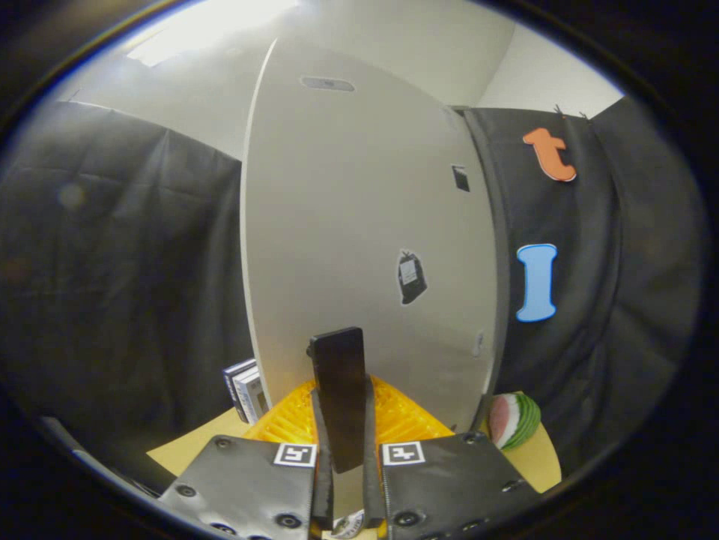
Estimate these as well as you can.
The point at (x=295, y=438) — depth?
7.4 cm

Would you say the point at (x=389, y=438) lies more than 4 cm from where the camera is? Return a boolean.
True

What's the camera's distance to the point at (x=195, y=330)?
75.0 cm

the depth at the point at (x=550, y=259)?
68.8 cm

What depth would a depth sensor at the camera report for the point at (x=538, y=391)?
72.7 cm

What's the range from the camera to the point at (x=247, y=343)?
95.4 cm

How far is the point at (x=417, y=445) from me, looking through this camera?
6.2 cm

